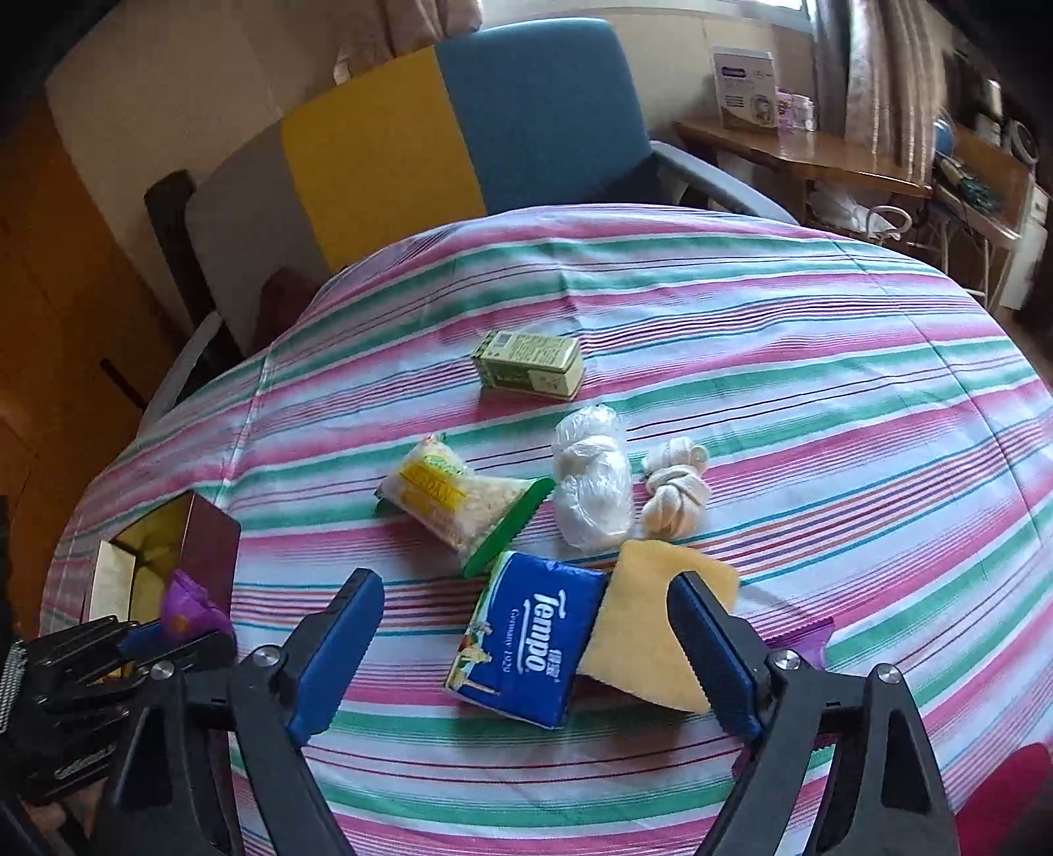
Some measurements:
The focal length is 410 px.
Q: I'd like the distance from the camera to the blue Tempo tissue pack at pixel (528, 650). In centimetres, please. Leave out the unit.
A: 15.8
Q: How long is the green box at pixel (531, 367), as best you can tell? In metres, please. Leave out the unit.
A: 0.077
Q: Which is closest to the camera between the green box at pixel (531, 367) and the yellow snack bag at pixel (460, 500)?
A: yellow snack bag
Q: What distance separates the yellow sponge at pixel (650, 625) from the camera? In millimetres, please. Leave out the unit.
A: 145
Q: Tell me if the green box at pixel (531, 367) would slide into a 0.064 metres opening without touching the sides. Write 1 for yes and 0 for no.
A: 1
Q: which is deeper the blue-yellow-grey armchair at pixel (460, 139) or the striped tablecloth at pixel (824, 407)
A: blue-yellow-grey armchair
